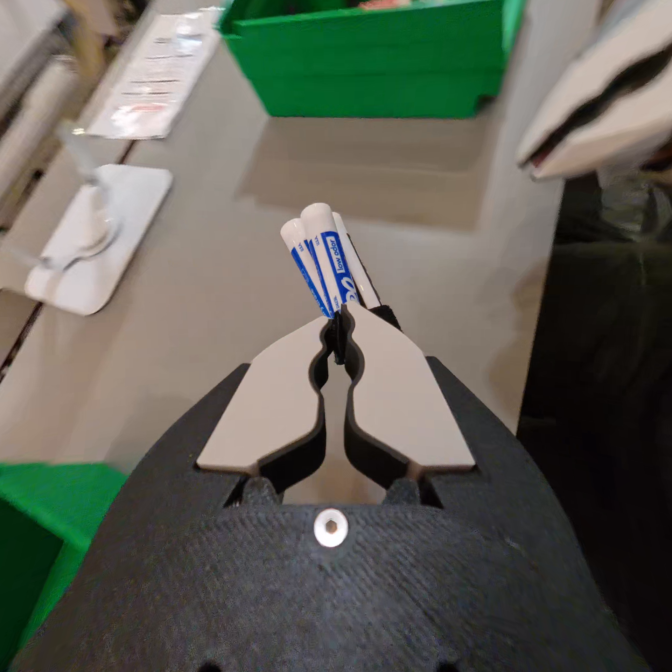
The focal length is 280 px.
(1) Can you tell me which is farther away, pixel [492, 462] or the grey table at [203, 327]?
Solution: the grey table at [203, 327]
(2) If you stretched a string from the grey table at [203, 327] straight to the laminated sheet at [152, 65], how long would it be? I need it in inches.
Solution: 20.9 in
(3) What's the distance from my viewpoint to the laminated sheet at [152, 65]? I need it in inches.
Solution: 19.5 in
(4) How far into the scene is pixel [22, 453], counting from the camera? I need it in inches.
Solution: 12.8 in
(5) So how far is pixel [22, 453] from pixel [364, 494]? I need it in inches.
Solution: 15.6 in
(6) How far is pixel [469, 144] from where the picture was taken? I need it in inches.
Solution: 11.7 in
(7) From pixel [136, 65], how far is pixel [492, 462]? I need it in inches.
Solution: 31.2 in
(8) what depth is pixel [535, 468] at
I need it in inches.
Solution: 2.5 in
